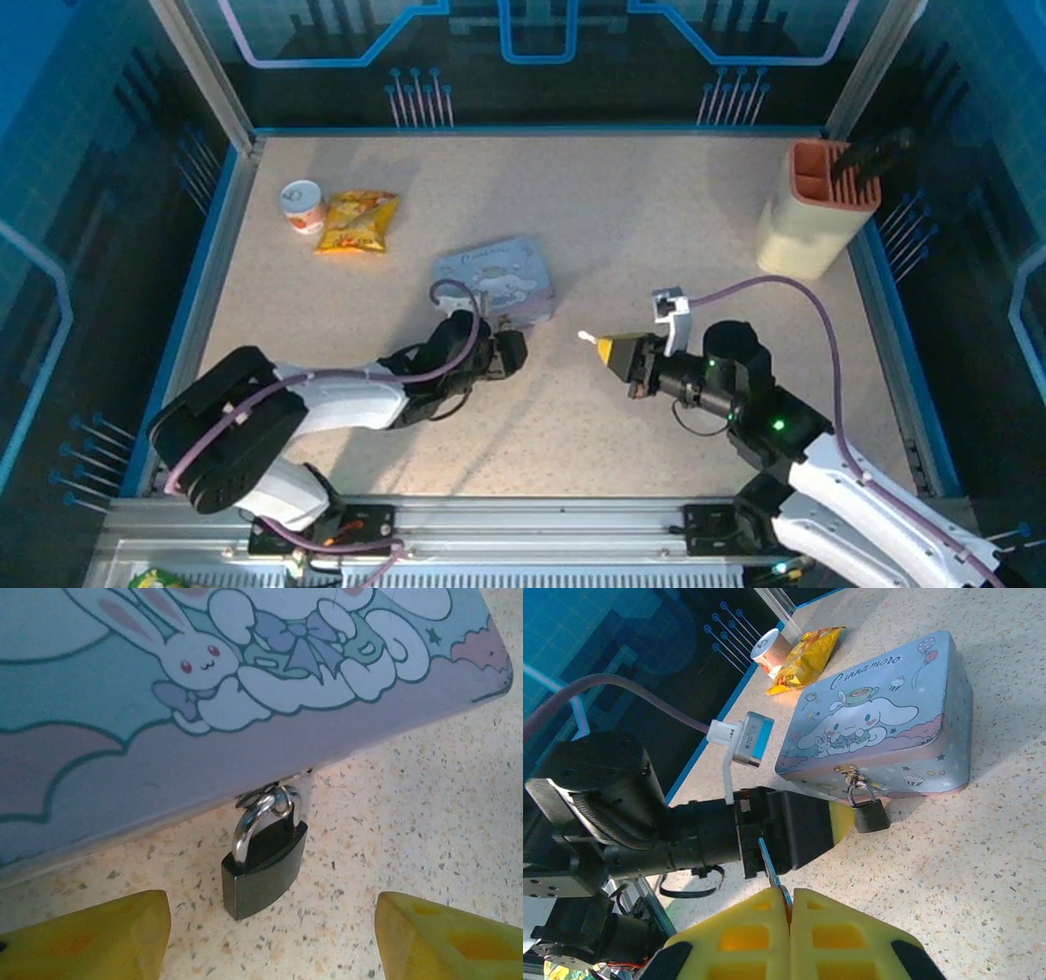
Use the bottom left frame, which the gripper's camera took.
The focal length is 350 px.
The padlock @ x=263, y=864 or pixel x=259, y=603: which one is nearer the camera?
pixel x=259, y=603
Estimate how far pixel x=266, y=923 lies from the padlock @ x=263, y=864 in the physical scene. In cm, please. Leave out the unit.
3.7
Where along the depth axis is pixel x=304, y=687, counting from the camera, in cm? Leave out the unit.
6.8
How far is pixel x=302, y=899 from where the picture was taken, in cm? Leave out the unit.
13.9
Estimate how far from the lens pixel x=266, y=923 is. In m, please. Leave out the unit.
0.130
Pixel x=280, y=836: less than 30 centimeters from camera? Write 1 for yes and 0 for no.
1
